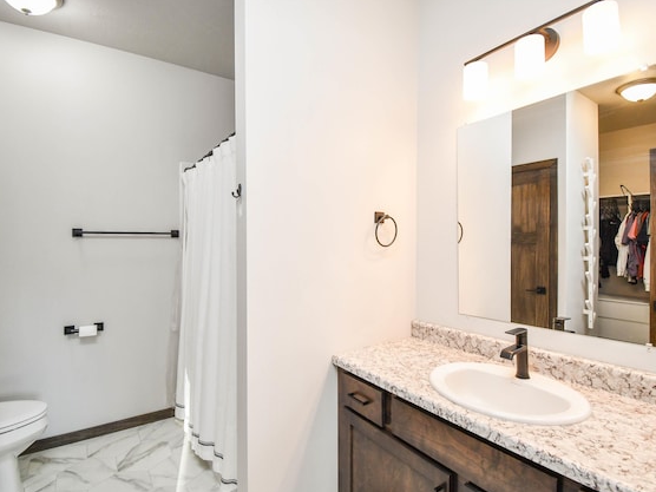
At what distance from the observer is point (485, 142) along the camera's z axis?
4.92 ft

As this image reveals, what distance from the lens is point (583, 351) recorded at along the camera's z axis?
47.2 inches

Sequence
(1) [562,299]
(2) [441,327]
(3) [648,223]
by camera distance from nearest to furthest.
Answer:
(3) [648,223] → (1) [562,299] → (2) [441,327]

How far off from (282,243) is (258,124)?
1.52ft

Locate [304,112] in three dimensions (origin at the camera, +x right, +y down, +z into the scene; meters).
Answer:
(-0.09, -0.55, 1.42)

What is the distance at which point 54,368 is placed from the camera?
2288 mm

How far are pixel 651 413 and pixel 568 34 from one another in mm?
1273

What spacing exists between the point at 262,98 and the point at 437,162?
0.88m

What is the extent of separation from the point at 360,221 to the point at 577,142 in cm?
87

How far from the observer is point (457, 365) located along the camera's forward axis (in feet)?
4.31

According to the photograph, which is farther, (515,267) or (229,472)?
(229,472)

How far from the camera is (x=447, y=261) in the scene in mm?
1643

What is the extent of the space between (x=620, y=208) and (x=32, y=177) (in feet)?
10.2

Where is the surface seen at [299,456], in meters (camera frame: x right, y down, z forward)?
(-0.12, 0.86, 1.40)

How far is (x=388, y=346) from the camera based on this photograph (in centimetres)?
160

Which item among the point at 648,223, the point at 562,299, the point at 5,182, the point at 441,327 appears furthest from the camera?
the point at 5,182

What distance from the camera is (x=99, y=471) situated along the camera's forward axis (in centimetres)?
203

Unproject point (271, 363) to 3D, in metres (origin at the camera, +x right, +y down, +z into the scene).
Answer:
(-0.22, 0.46, 1.34)

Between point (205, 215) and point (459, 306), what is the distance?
1490 millimetres

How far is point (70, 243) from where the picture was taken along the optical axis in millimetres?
2346

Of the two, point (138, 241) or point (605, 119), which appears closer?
point (605, 119)

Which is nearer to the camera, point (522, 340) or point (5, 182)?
point (522, 340)

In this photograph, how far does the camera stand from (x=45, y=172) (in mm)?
2281
